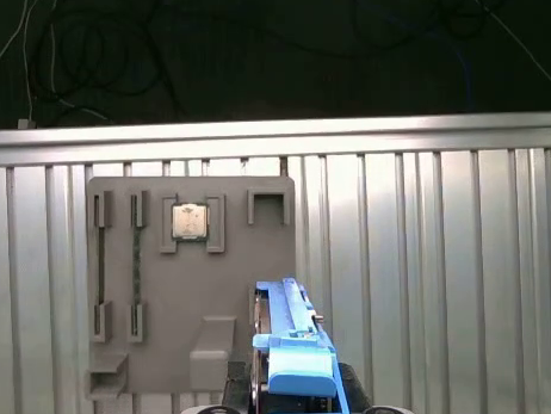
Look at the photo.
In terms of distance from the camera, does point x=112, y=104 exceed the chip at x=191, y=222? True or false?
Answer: True
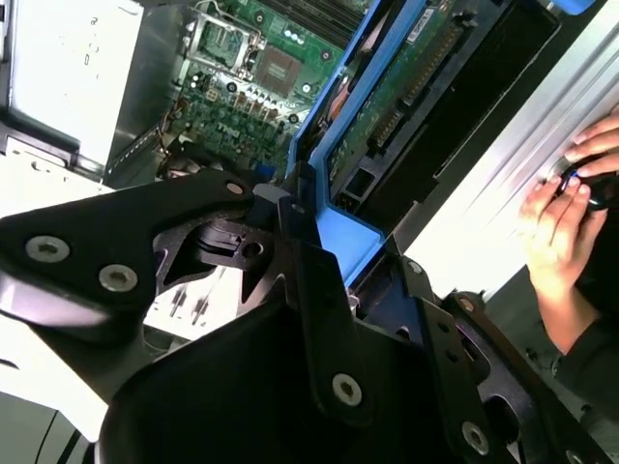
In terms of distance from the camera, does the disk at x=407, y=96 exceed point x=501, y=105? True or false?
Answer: False
